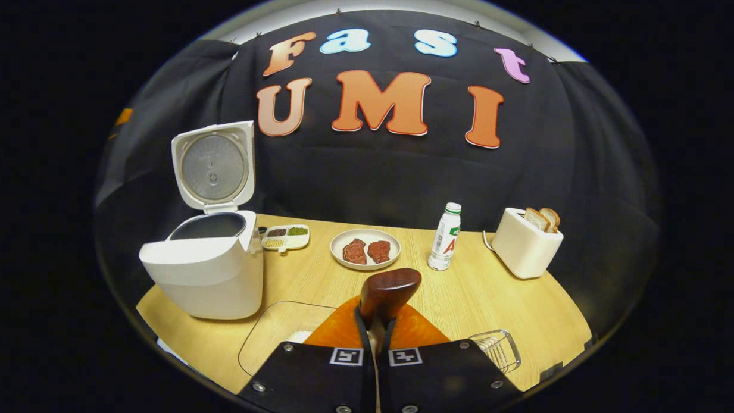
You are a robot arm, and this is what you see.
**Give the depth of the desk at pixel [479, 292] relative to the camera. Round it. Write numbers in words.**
Thirty-four centimetres

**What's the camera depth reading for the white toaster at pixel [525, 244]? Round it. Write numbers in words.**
Thirty-five centimetres

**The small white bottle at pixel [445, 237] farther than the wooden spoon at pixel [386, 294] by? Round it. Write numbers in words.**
Thirty-three centimetres

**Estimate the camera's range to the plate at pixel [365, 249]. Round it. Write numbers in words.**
Fifty-five centimetres

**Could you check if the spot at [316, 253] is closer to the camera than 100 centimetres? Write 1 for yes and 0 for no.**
1

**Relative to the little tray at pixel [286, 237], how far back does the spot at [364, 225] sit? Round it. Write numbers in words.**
Twenty centimetres

